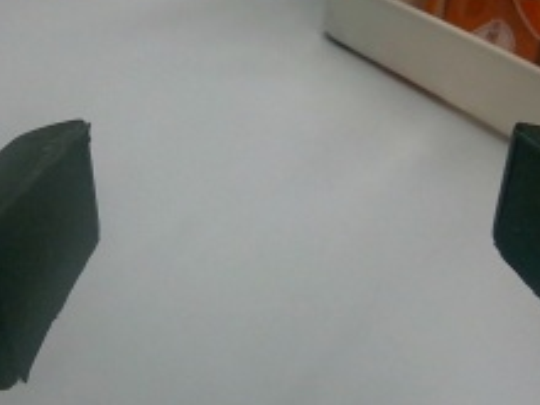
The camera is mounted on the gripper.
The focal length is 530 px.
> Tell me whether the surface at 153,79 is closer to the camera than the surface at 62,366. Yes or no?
no
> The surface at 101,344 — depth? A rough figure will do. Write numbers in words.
nineteen centimetres
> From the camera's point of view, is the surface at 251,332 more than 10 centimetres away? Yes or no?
yes
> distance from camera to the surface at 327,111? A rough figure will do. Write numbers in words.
thirty-one centimetres
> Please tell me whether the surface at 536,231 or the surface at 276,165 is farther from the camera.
the surface at 276,165
